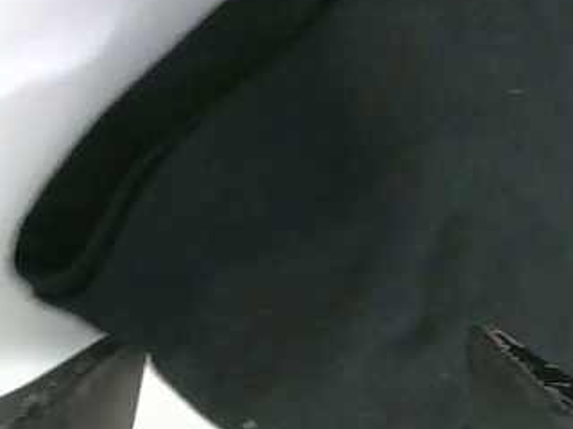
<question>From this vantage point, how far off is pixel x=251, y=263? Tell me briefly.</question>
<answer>Close to 16 centimeters.</answer>
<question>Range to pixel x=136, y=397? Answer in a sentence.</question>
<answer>It's about 15 centimeters away.</answer>
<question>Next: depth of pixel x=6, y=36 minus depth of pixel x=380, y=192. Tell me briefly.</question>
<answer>Just about -5 centimeters.</answer>
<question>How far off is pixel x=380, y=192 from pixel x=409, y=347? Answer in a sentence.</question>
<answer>They're about 5 centimeters apart.</answer>
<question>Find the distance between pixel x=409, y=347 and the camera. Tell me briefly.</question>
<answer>20 centimeters.</answer>
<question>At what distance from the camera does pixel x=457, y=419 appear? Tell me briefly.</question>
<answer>22 centimeters.</answer>
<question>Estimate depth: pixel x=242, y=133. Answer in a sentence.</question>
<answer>The camera is 14 centimeters from pixel x=242, y=133.</answer>
